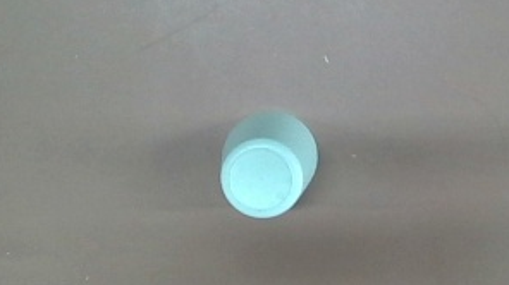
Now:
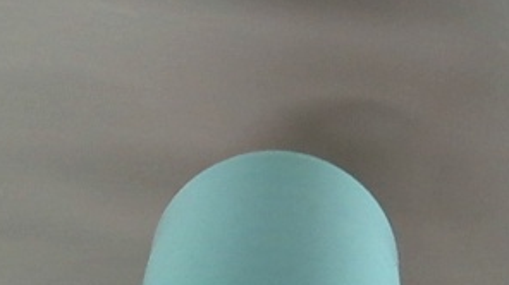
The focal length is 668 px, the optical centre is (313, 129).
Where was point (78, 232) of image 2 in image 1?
[61, 187]
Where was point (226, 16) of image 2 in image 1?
[132, 57]
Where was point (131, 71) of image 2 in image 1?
[86, 91]
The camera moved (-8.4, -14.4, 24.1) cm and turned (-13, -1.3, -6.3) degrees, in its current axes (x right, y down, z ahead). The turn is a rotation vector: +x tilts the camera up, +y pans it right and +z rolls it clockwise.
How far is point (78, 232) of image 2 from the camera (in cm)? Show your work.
Match in image 1: (61, 187)
Lens distortion: small
Without the rotation = (61, 187) rotated by (13, 1.3, 6.3) degrees = (79, 8)
Disparity in y = 8 − 232 = -224 px
Pixels from centre = 8 − 129 = -121 px
Depth = (focal length × move down − pixels from centre × move ahead) ÷ disparity = (668 × (-14.4) − (-121) × 24.1) ÷ (-224) = (-9619.2 − (-2916.1)) ÷ (-224) = -6703.1 ÷ (-224) = 29.9 cm
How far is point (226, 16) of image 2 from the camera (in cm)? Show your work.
Match in image 1: (132, 57)
Lens distortion: small
Without the rotation = (132, 57) rotated by (13, 1.3, 6.3) degrees = (157, -122)
Disparity in y = -122 − 16 = -138 px
Pixels from centre = -122 − 129 = -251 px
Depth = (focal length × move down − pixels from centre × move ahead) ÷ disparity = (668 × (-14.4) − (-251) × 24.1) ÷ (-138) = (-9619.2 − (-6049.1)) ÷ (-138) = -3570.1 ÷ (-138) = 25.9 cm
